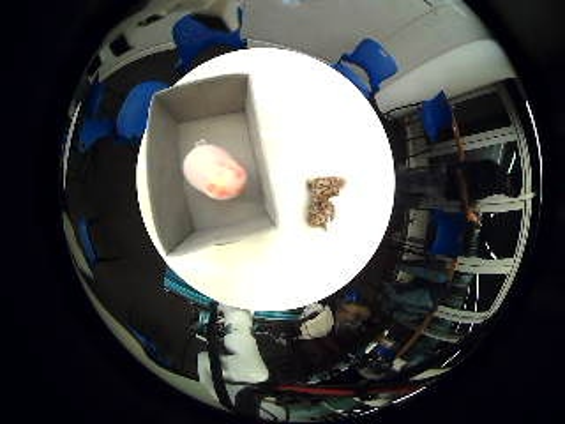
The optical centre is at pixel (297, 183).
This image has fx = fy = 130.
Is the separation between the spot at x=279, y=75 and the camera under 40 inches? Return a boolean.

true

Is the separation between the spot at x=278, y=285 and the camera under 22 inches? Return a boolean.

true

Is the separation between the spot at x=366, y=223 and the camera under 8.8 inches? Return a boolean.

false

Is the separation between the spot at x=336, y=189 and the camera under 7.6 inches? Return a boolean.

false

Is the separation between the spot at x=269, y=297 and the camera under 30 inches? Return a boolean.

true

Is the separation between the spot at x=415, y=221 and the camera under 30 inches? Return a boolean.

false

